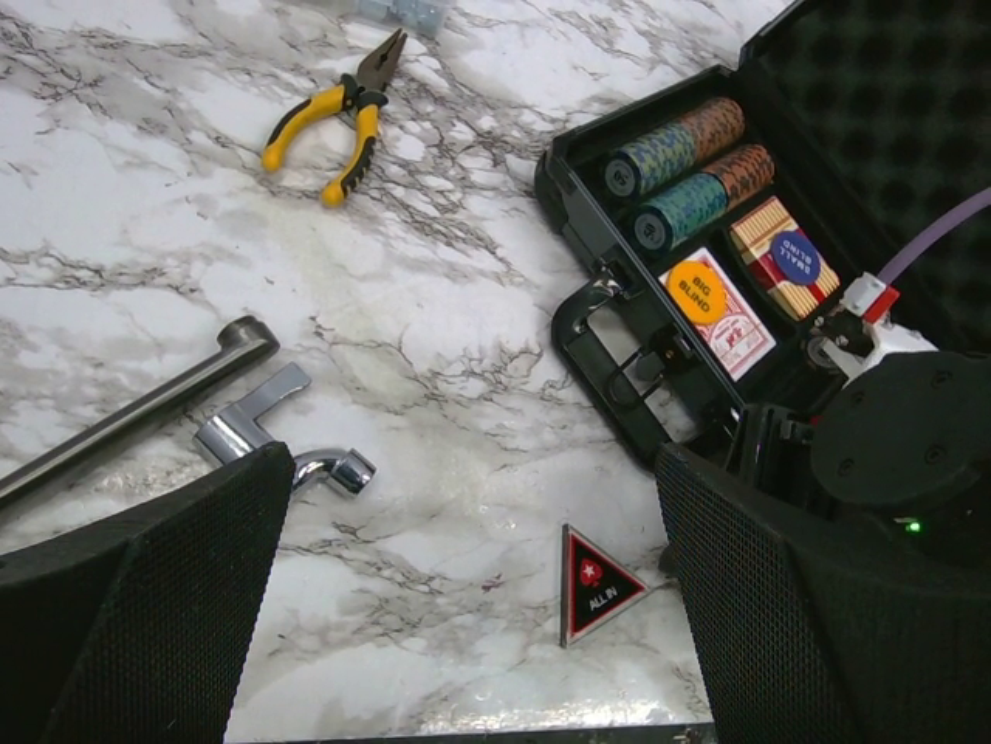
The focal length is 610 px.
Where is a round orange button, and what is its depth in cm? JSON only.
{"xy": [697, 287], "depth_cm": 43.2}
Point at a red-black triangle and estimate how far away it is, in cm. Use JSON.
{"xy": [600, 588], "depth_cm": 36.3}
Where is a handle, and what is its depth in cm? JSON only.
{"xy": [369, 99], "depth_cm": 40.3}
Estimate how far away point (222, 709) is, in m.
0.114
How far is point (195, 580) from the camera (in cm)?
10.3
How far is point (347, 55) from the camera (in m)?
0.423
